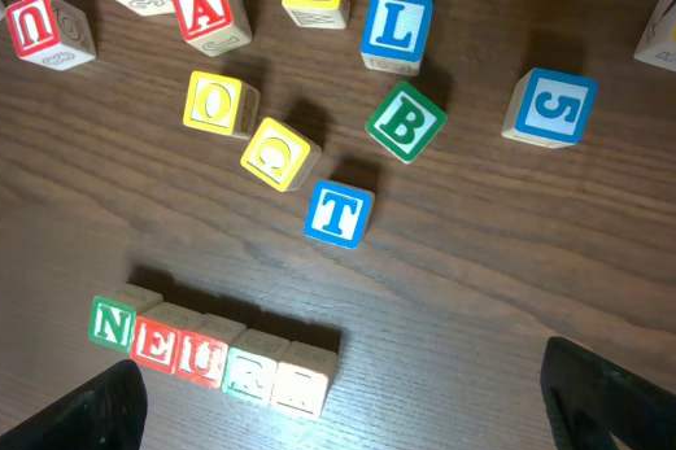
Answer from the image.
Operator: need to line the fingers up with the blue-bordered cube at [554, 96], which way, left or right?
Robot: Confirmed: right.
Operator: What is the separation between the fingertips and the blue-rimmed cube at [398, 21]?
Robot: About 17.7 cm from the blue-rimmed cube at [398, 21].
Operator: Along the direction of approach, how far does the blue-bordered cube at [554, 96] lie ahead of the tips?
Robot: It's 13.2 cm.
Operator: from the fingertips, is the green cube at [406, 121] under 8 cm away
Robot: No
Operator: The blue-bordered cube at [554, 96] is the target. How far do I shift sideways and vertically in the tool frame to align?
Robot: It's 10.4 cm right and 4.8 cm up in the gripper's frame.
